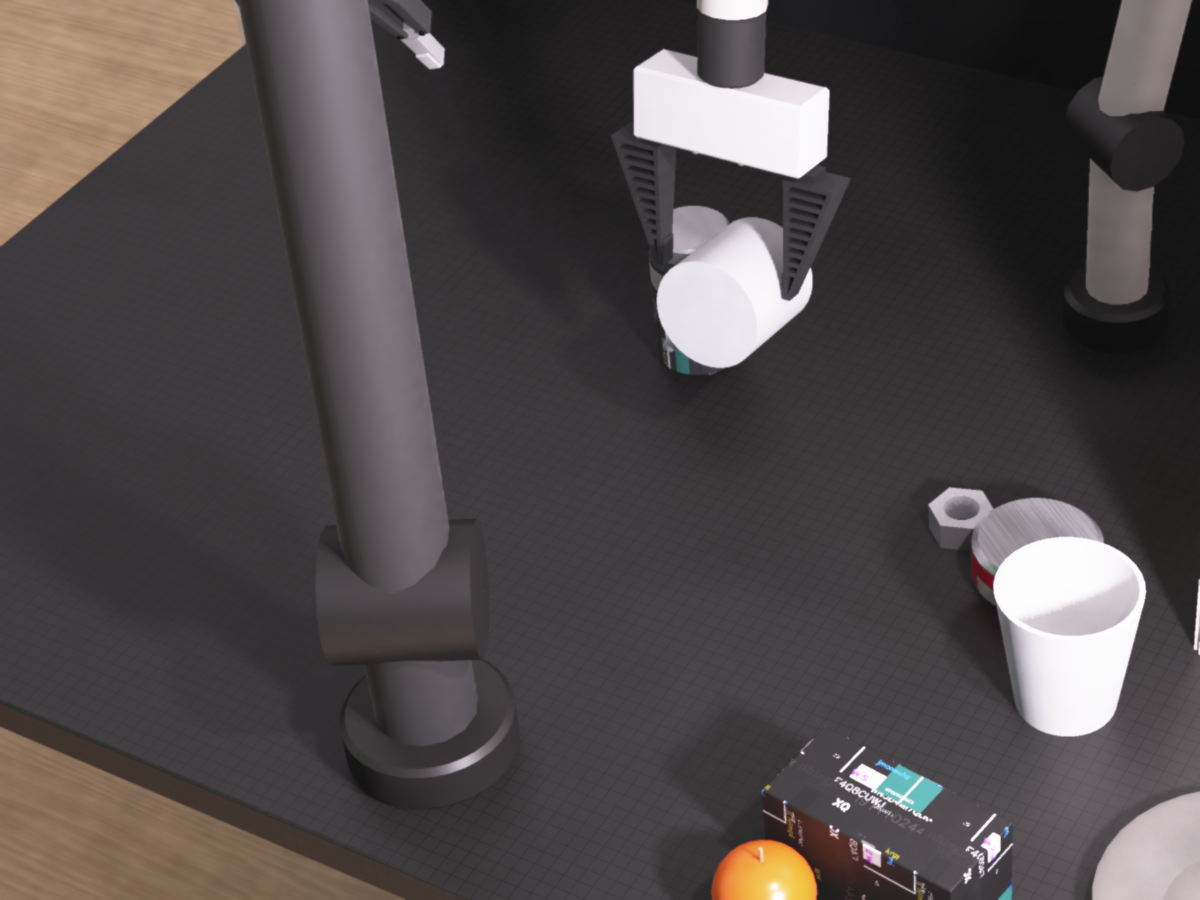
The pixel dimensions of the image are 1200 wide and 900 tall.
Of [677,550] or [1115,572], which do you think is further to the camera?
[677,550]

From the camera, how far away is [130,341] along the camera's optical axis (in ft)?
6.634

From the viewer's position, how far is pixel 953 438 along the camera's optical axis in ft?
6.061

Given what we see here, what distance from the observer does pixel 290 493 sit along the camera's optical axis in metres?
1.867

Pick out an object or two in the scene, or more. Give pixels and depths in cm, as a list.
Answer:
- cup [1068, 605]: 164.3 cm
- mug [728, 295]: 171.8 cm

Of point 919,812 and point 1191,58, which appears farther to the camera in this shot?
point 1191,58

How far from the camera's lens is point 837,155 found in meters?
2.127

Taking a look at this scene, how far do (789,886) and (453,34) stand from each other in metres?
1.061

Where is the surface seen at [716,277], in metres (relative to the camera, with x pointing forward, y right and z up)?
(1.717, 0.076, 0.112)

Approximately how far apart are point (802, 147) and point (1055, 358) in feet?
1.116

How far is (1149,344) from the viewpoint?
189.9 cm

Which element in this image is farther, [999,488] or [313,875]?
[313,875]

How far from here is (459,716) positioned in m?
1.617

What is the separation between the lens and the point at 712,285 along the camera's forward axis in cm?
172.2

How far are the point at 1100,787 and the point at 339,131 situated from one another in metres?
0.616

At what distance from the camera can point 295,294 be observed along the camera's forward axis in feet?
4.726

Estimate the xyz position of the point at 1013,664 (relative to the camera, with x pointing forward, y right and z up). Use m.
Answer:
(1.605, 0.252, -0.131)

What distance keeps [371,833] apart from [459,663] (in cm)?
12.0
